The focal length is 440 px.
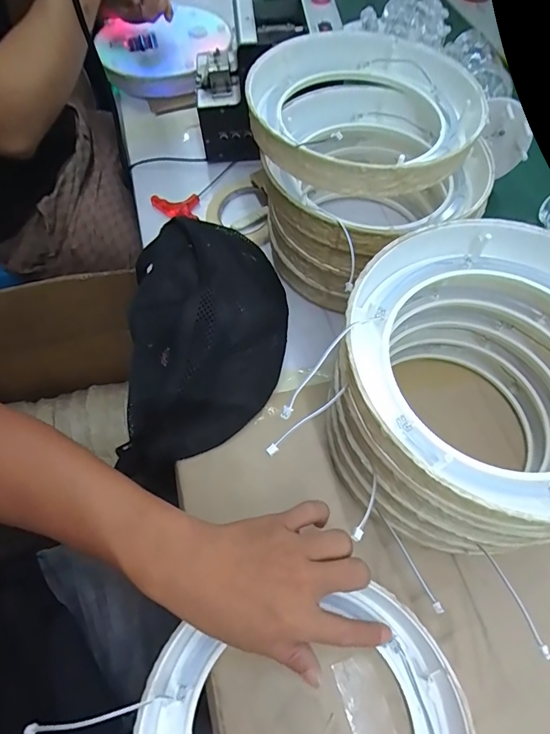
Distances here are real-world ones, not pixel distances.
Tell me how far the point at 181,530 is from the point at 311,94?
433 millimetres

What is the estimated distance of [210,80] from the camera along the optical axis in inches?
21.29

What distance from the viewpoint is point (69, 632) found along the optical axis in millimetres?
378

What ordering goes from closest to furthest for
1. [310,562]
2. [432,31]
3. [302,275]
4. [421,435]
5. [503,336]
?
[421,435]
[310,562]
[503,336]
[302,275]
[432,31]

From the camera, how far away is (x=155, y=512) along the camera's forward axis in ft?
0.995

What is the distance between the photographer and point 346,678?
32.6 cm

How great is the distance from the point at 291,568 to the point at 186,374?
186 mm

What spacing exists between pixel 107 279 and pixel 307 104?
0.391 m

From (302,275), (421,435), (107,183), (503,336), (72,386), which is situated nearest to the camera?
(421,435)

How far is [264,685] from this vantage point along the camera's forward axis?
0.324 metres

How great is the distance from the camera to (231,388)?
0.413 m

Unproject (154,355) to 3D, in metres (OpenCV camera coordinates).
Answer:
(-0.114, -0.011, 0.414)

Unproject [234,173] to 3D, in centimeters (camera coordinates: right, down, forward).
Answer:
(-5.5, -26.4, 60.0)

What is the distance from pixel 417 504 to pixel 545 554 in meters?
0.166

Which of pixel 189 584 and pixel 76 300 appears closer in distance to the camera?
pixel 189 584

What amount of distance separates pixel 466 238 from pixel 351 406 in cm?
16.6

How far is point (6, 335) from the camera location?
2.418 feet

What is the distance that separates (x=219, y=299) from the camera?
0.424 metres

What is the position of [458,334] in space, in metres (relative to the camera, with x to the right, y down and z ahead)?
(0.173, -0.031, 0.413)

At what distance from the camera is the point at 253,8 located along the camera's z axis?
1.710 ft

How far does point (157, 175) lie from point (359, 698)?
61.7cm

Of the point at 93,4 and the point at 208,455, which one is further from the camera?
the point at 93,4

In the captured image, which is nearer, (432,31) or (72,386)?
(432,31)
